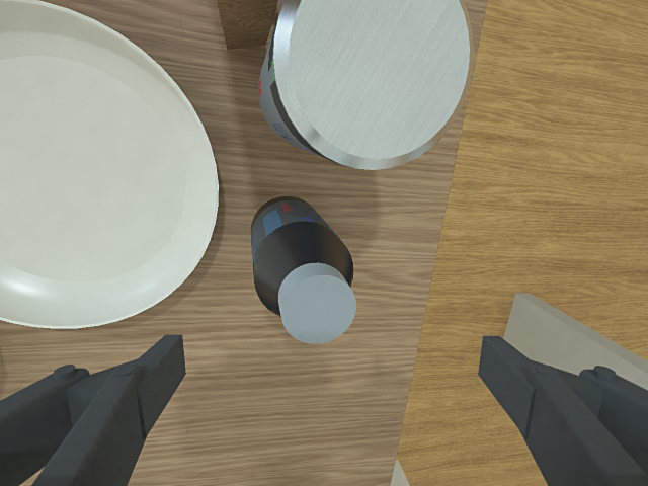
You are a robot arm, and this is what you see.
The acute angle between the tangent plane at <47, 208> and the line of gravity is 90°.
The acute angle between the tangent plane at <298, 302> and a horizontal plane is 0°.
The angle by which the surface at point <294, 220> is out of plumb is 0°.
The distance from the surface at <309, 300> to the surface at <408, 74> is 8.5 cm.
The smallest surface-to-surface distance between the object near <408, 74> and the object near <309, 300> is 3.2 cm.
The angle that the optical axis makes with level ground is 68°.
